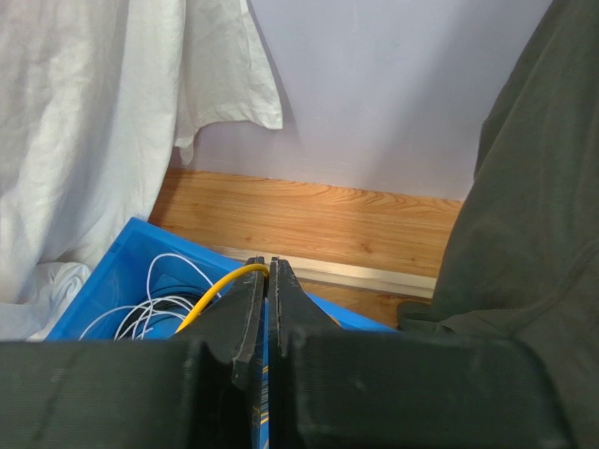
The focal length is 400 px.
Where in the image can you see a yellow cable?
[218,284]

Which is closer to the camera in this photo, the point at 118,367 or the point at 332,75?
the point at 118,367

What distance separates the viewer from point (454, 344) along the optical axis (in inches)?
1.39

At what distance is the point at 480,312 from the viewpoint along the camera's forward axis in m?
0.317

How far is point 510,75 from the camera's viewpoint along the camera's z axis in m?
0.375

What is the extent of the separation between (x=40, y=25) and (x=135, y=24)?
3.15 inches

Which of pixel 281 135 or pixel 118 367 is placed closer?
pixel 118 367

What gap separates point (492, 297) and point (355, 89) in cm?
23.3

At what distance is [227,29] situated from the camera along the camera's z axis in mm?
356

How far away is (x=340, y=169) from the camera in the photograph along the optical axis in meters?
0.526

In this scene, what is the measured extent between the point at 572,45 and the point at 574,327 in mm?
168

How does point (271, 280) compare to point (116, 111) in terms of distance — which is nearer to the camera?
point (271, 280)

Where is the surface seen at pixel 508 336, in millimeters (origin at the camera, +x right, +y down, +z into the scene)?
(141, 76, 284)

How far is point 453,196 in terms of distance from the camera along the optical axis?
0.546m

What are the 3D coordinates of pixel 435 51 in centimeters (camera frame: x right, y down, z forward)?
(12.1, -15.5, 36.9)

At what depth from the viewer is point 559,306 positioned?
23.0 centimetres

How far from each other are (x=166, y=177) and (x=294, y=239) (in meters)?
0.208

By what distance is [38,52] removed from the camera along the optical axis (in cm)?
23.1
